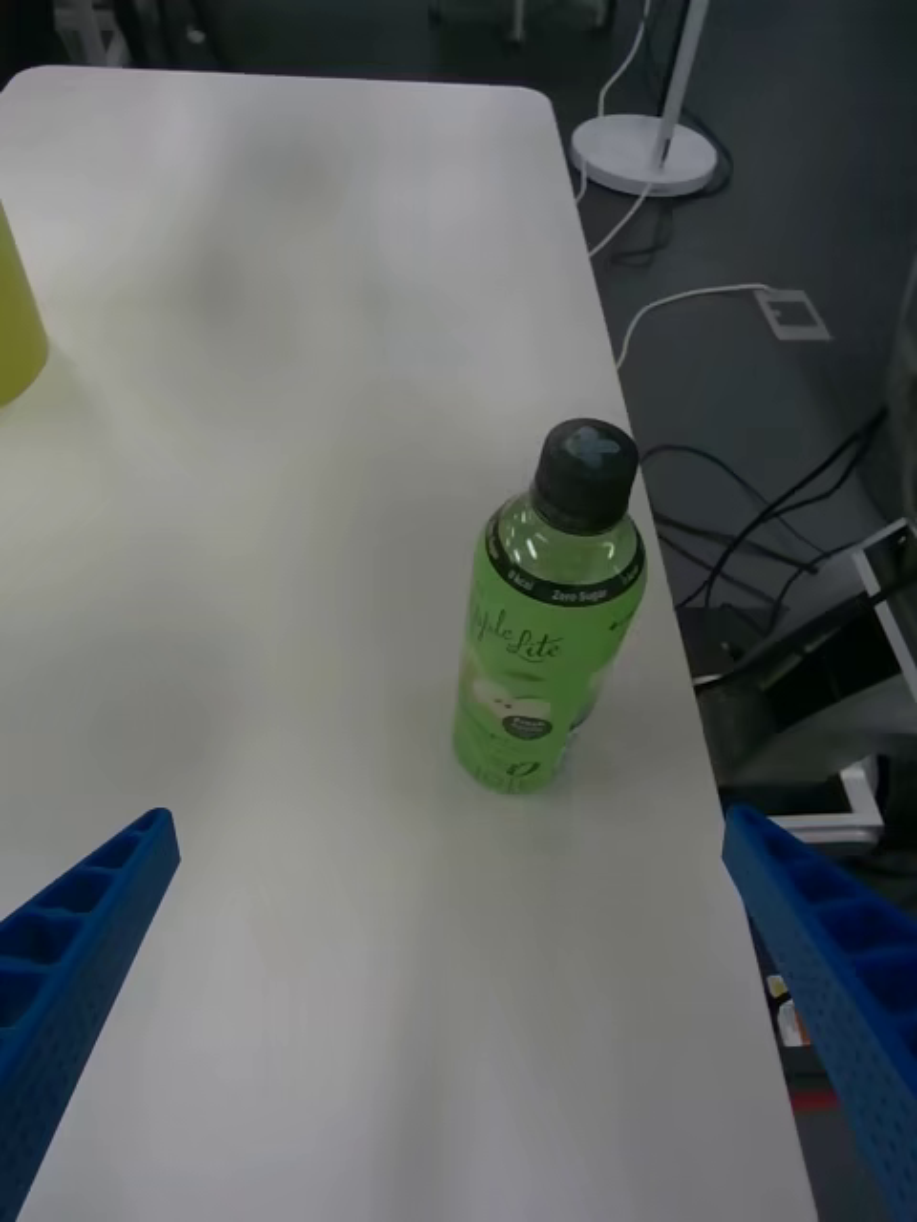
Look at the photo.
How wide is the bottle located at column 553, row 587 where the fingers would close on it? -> 5.8 cm
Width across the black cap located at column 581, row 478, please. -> 2.9 cm
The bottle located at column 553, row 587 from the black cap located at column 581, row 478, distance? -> 4.1 cm
